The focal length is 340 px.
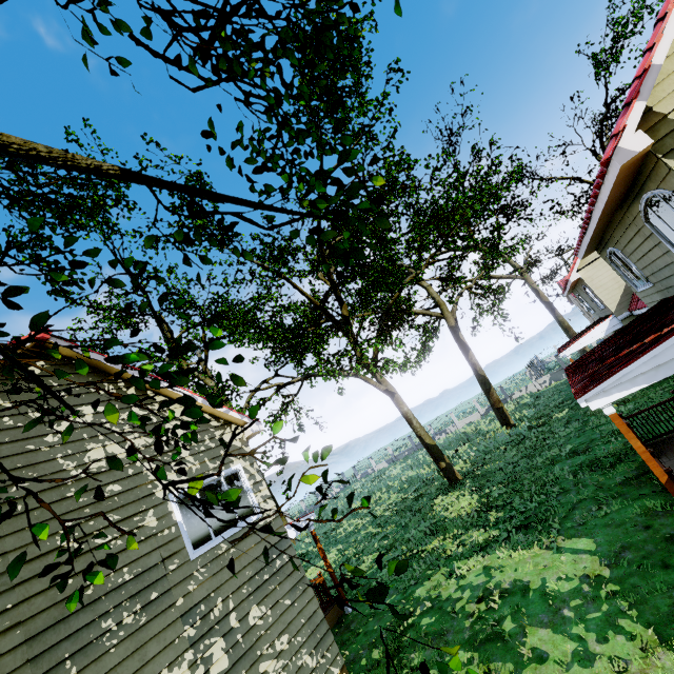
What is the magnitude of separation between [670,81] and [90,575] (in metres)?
9.49

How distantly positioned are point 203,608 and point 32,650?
258cm

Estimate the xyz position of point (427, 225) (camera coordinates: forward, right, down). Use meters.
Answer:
(27.02, 7.22, -8.91)

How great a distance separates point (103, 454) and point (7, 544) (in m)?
1.85

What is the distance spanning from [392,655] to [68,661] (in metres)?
6.49

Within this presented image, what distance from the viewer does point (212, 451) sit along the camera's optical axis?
28.0ft

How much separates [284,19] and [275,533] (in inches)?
140

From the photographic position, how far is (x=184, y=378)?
87.0 inches

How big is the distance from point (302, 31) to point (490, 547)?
12363 mm

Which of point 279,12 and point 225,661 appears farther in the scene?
point 225,661

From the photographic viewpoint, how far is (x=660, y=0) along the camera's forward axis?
32625 millimetres

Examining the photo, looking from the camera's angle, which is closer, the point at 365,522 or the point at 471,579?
the point at 471,579

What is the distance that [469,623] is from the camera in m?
7.37

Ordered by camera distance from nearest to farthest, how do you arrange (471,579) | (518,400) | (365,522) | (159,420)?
(159,420) → (471,579) → (365,522) → (518,400)

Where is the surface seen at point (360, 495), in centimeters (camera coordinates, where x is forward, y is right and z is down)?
(3241, 228, 1524)

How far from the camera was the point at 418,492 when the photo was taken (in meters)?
21.5

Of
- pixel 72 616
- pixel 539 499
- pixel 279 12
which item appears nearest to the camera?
pixel 279 12

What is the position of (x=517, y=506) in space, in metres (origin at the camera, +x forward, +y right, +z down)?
(11.45, 6.13, 5.74)

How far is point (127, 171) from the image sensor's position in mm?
1879

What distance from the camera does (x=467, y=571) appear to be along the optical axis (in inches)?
372

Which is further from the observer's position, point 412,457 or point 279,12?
point 412,457

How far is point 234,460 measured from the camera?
29.0 feet

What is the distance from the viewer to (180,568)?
6621mm
